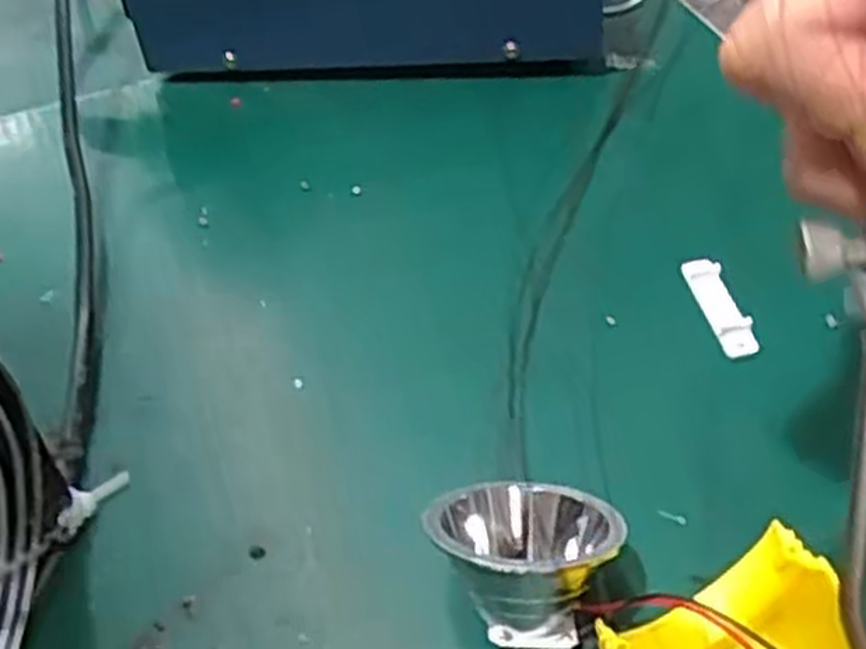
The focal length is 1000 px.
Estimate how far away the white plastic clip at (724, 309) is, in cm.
29.7
